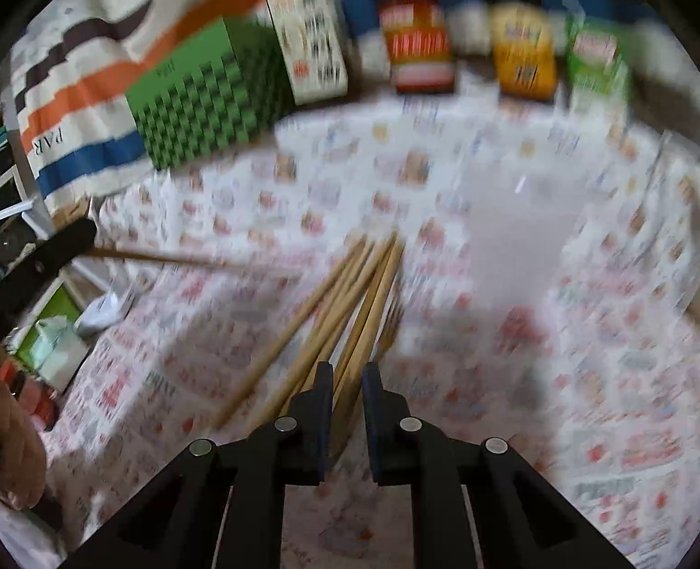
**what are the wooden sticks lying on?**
a pale cloth with a colourful printed pattern

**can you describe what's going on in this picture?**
a black gripper is reaching toward a bunch of thin wooden sticks lying on a patterned cloth. a clear, see-through container stands to the right, and there's a green checkered box and some colourful packages along the back. on the left, part of a hand and another stick held by something dark can be seen.

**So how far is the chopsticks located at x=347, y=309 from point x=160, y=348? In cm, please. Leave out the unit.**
20.3

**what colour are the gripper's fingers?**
black

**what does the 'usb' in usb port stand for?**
universal serial bus

